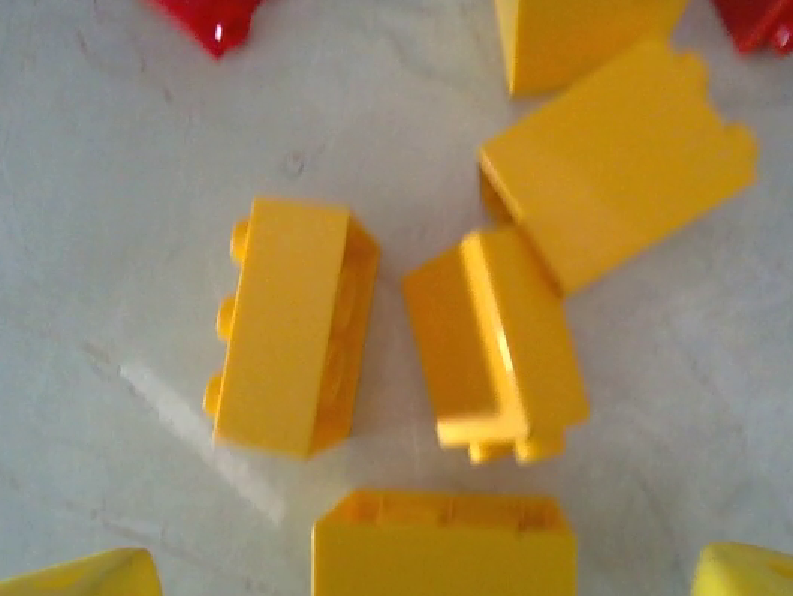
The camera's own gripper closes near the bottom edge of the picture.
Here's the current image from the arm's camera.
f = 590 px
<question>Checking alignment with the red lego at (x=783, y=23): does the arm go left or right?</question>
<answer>Pretty sure it's right.</answer>
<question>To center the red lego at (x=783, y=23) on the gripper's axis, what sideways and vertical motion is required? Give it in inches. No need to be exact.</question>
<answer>Move 3 in to the right and 3 in up.</answer>
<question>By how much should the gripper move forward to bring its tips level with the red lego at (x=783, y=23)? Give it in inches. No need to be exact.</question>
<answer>Something like 3 in.</answer>
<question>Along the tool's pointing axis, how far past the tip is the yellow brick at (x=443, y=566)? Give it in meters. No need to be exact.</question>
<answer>0.01 m more.</answer>
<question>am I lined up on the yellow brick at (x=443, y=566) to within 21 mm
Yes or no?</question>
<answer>Yes</answer>
